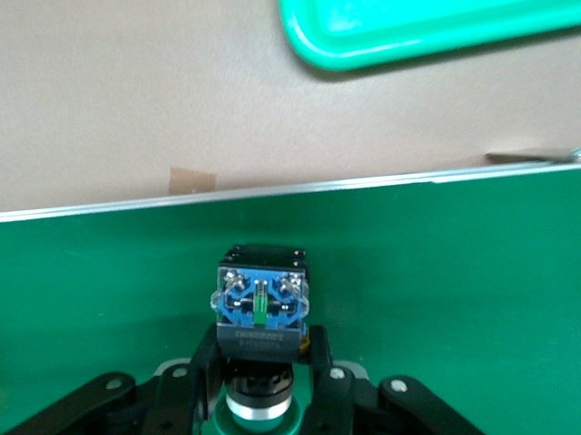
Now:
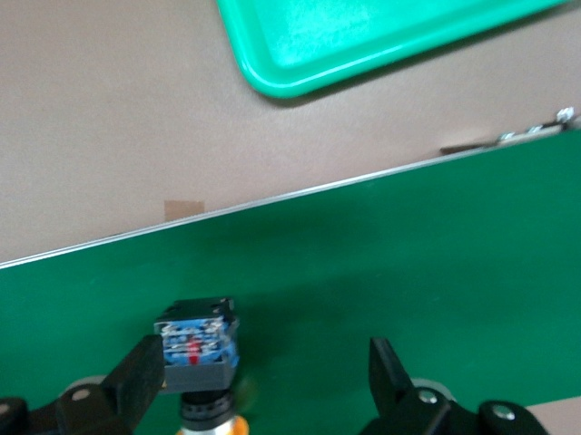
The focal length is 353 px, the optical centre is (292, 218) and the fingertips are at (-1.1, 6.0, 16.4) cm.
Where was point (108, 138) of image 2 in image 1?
[114, 84]
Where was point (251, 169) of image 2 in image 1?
[276, 145]
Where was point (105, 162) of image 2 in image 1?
[107, 112]
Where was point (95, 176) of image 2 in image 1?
[94, 127]
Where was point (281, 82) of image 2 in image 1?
[329, 50]
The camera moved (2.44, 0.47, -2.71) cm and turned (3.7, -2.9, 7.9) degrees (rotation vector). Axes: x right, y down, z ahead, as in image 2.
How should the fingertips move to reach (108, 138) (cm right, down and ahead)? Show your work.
Same point in image 1: (114, 84)
Lens distortion: small
Corrected for the turn = (114, 84) rotated by (-3.7, 2.9, -7.9) degrees = (125, 136)
Shift in x = 125 - 108 = 17 px
Pixels from centre = 125 - 292 = -167 px
Depth = (focal length × move right - pixels from centre × move ahead) / shift = (353 × 2.44 - (-167) × (-2.71)) / 17 = (861.32 - 452.57) / 17 = 408.75 / 17 = 24.0 cm
Right of the camera ≈ -12.7 cm
Down from the camera ≈ -5.6 cm
Offset = (right, down, depth) - fingertips = (-12.7, -5.6, 24.0) - (-1.1, 6.0, 16.4) = (-11.6, -11.6, 7.6) cm
Between the fingers? no
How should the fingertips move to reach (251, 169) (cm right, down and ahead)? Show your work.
Same point in image 1: (276, 145)
Lens distortion: small
Corrected for the turn = (276, 145) rotated by (-3.7, 2.9, -7.9) degrees = (286, 170)
Shift in x = 286 - 251 = 35 px
Pixels from centre = 286 - 292 = -6 px
Depth = (focal length × move right - pixels from centre × move ahead) / shift = (353 × 2.44 - (-6) × (-2.71)) / 35 = (861.32 - 16.26) / 35 = 845.06 / 35 = 24.1 cm
Right of the camera = (x - centre x) × depth / focal length = (251 - 292) × 24.1 / 353 = -2.8 cm
Down from the camera = (y - centre y) × depth / focal length = (169 - 218) × 24.1 / 353 = -3.3 cm
Offset = (right, down, depth) - fingertips = (-2.8, -3.3, 24.1) - (-1.1, 6.0, 16.4) = (-1.7, -9.3, 7.7) cm
Between the fingers? no
